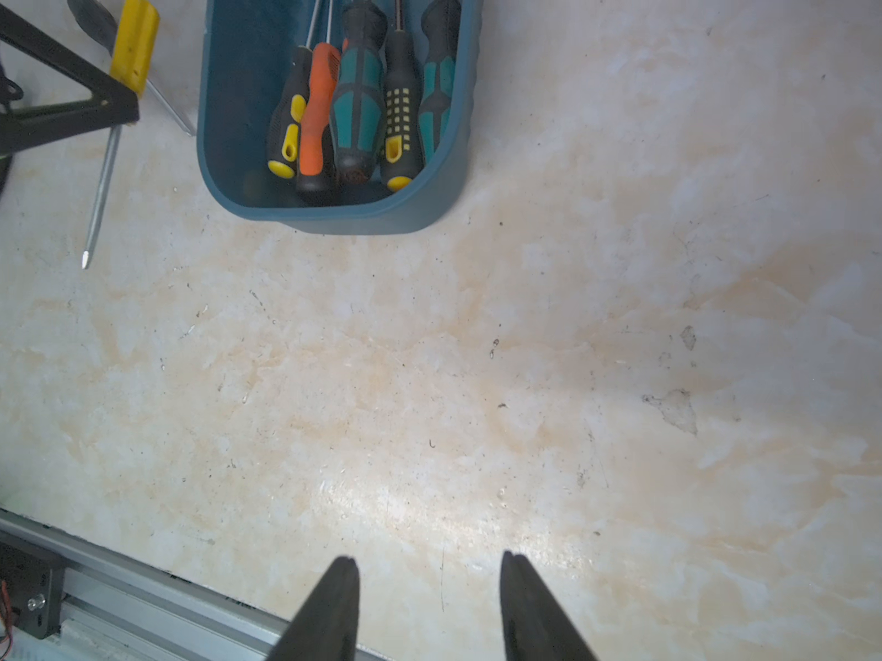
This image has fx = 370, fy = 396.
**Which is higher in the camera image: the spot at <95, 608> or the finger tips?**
In the camera image, the finger tips appear higher than the spot at <95, 608>.

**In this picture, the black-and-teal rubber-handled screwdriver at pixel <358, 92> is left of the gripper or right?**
The black-and-teal rubber-handled screwdriver at pixel <358, 92>? left.

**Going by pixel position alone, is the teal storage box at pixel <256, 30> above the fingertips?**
Yes.

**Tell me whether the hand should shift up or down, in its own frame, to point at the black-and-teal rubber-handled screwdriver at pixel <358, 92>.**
You'd move up.

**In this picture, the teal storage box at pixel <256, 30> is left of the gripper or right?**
The teal storage box at pixel <256, 30>? left.

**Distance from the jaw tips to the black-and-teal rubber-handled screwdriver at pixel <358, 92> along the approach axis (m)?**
0.175 meters from the fingertips.

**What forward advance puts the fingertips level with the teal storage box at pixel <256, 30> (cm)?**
About 24.0 centimeters, forward only.

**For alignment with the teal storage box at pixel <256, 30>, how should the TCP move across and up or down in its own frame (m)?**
Move the gripper 0.117 meters left and 0.154 meters up.

